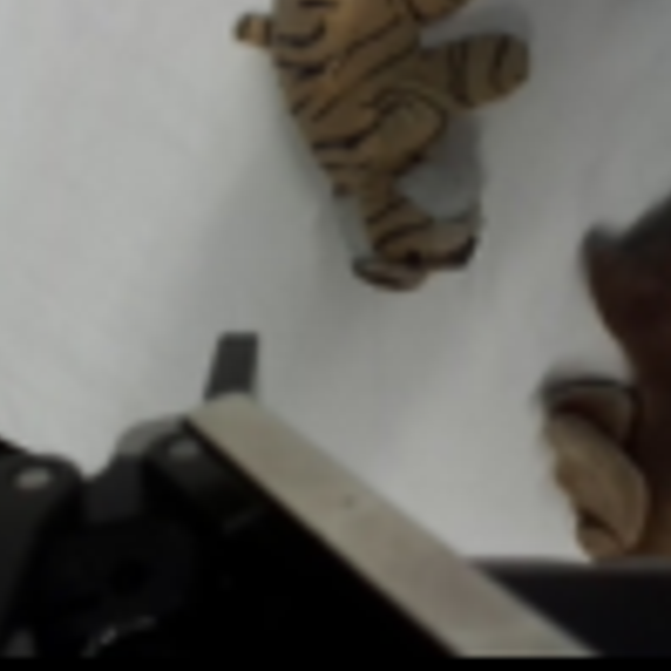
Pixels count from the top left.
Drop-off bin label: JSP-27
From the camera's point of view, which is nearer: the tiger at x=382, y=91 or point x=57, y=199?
The tiger at x=382, y=91
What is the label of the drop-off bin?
The drop-off bin's label is JSP-27.
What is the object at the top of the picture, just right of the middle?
A striped toy tiger
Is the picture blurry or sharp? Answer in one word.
Blurry
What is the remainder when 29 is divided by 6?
The remainder is 5.
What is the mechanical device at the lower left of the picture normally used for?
Gripping and picking up objects
